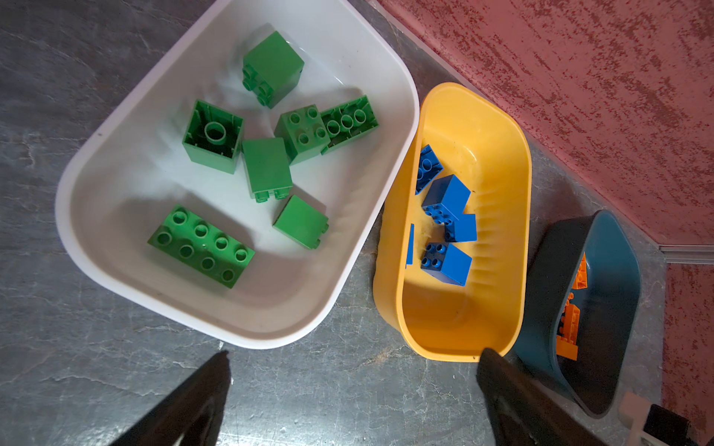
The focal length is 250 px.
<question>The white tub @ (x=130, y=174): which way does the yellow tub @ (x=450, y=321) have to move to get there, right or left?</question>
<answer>left</answer>
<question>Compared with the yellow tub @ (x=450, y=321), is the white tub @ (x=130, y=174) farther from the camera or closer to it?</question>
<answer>closer</answer>
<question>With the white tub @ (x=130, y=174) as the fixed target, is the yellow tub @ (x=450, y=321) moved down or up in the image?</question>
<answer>up</answer>
